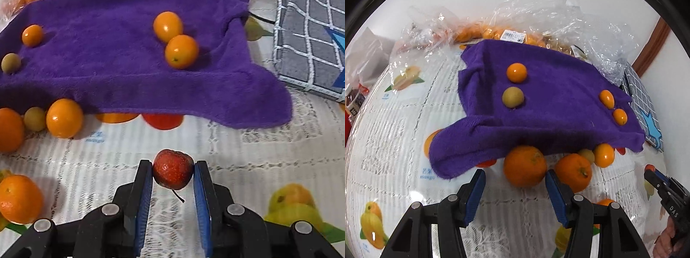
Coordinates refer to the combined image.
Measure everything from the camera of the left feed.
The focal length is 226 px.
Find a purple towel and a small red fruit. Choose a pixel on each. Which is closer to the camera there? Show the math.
Purple towel: at (114, 59), depth ≈ 23.2 cm
Small red fruit: at (173, 166), depth ≈ 10.7 cm
Depths: 10.7 < 23.2
Closer to the camera: small red fruit
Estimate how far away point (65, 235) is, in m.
0.063
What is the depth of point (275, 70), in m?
0.214
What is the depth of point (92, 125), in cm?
19.0
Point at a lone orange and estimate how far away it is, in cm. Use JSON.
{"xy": [18, 199], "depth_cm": 12.3}
